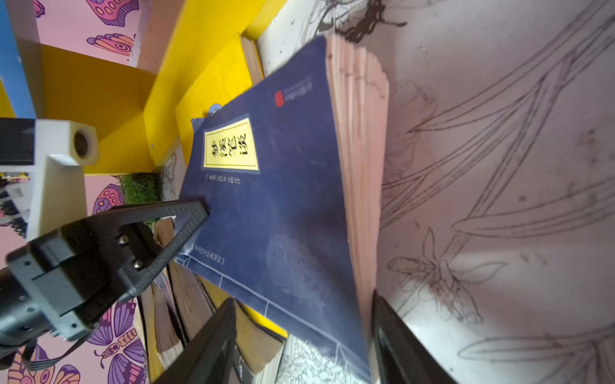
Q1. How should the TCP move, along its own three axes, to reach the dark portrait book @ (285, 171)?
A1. left 8 millimeters, up 41 millimeters, forward 49 millimeters

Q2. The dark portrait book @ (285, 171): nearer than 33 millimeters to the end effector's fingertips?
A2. no

